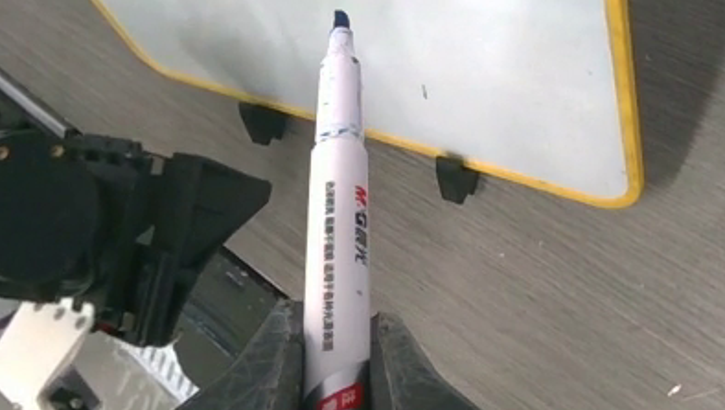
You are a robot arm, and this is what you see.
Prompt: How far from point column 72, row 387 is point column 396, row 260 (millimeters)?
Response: 195 mm.

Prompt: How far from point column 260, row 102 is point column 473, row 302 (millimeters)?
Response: 180 mm.

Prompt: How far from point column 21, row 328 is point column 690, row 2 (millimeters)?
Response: 366 mm.

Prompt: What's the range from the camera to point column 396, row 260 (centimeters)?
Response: 48.0 cm.

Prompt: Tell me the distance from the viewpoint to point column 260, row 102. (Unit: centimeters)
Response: 49.9 cm.

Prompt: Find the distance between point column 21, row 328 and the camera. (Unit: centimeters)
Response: 40.6 cm.

